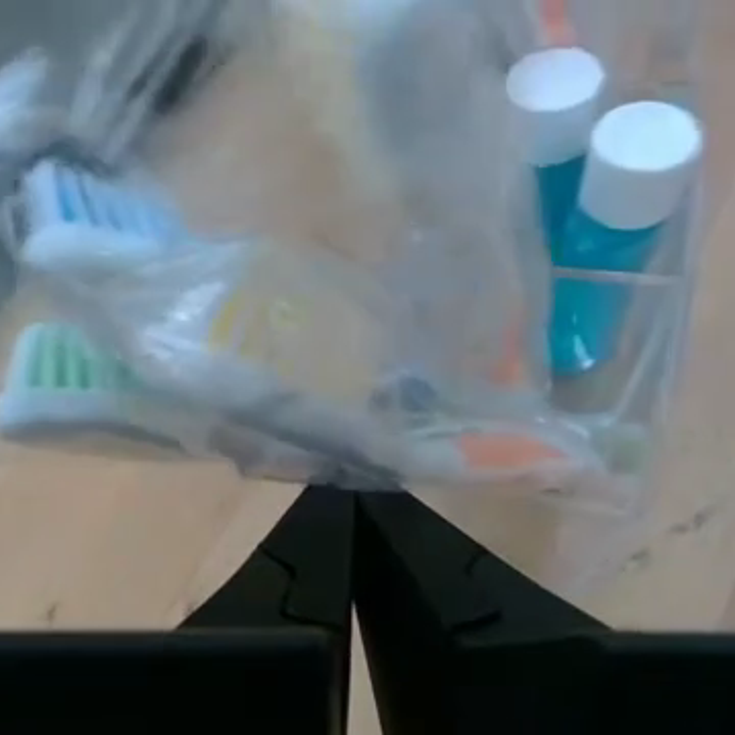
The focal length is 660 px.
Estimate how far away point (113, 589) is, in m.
0.226
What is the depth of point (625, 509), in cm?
19.9
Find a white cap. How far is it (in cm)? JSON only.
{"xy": [648, 139], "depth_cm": 14.6}
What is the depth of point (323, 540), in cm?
7.8
